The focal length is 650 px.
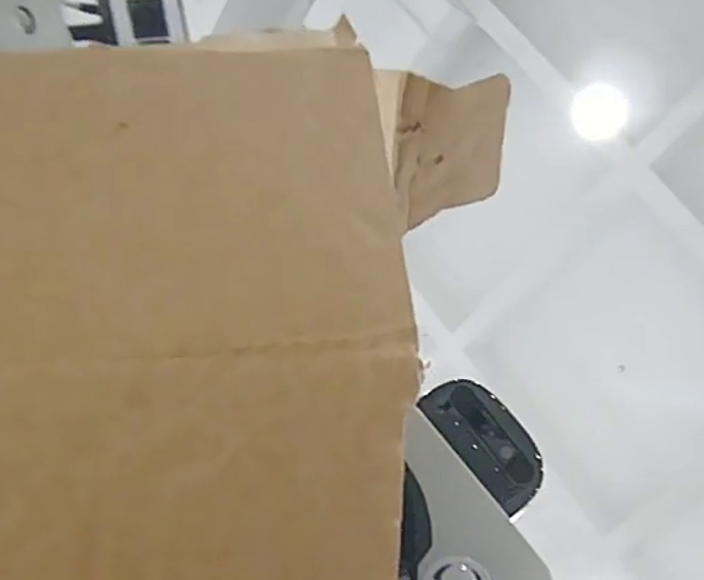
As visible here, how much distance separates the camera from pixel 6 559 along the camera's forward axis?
0.067 m

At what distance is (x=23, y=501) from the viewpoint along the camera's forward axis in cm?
7.1

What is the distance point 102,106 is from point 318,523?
0.262 ft

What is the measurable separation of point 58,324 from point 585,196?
5166 mm

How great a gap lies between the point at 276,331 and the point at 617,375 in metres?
5.131

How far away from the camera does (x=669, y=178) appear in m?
4.658

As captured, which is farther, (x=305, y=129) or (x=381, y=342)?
(x=305, y=129)

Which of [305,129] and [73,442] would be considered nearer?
[73,442]

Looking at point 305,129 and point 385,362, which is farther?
point 305,129

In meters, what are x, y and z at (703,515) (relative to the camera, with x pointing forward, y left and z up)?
(4.373, -2.603, -1.627)

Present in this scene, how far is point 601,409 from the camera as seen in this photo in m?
4.797

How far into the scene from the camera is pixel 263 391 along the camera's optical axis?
3.07 inches

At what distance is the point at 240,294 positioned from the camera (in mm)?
87

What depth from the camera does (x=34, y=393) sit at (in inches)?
3.08

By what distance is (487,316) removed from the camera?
5236mm

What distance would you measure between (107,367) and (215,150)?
0.041 metres

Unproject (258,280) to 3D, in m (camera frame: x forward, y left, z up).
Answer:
(0.088, 0.012, 0.001)

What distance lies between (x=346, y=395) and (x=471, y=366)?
5388 mm

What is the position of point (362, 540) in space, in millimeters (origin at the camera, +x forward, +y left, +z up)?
(69, -1, -28)

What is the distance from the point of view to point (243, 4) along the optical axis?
20.042ft
